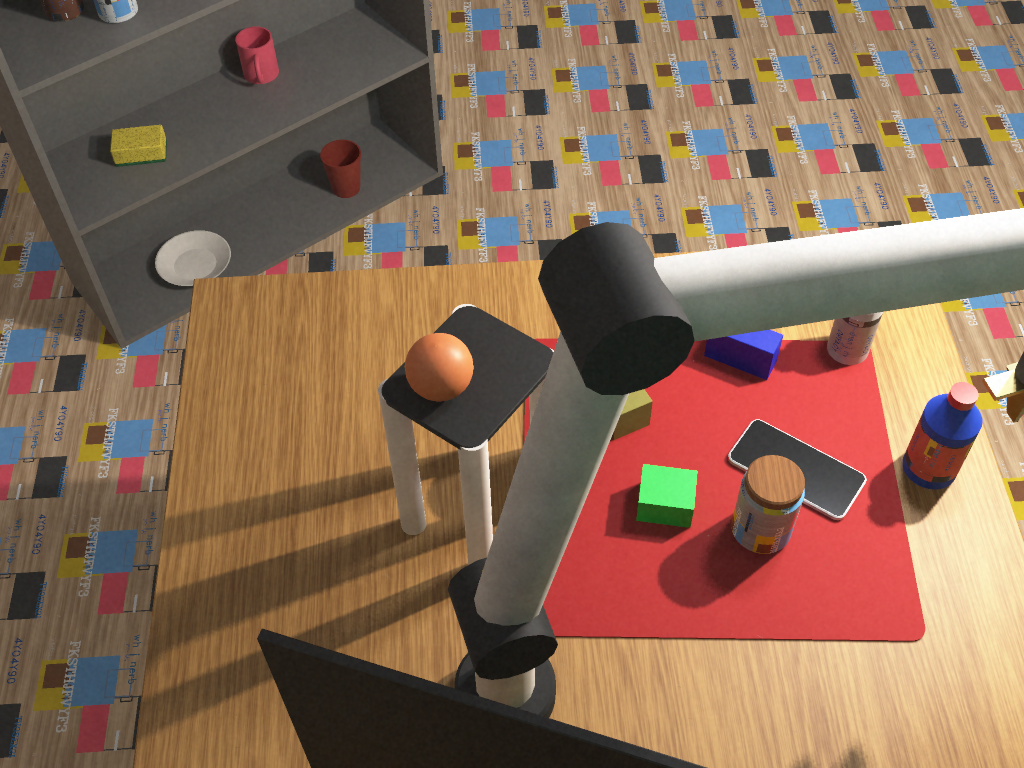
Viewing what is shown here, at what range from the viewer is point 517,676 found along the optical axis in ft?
3.969

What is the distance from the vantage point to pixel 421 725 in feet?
2.860

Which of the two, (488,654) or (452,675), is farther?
(452,675)

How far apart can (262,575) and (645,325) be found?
2.486ft

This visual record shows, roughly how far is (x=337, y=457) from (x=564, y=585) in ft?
1.064

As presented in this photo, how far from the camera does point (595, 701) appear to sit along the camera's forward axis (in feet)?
4.303

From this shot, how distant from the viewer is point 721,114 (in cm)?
286.0

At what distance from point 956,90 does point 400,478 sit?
6.905 ft

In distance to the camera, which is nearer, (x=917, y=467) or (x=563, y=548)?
(x=563, y=548)

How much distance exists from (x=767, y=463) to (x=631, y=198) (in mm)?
1436

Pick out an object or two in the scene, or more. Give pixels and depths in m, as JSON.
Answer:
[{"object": "ball", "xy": [439, 367], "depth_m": 1.168}, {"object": "phone", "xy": [817, 466], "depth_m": 1.471}]

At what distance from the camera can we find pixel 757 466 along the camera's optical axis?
4.431 feet

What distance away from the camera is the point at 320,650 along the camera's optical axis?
834 millimetres

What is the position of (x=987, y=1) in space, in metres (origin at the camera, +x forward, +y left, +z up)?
(3.097, -1.195, 0.961)

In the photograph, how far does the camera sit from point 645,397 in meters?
1.483

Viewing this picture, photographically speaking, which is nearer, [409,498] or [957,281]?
[957,281]

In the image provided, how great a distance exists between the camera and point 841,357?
156.5cm

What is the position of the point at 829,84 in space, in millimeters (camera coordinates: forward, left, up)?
(2918, -752, 709)
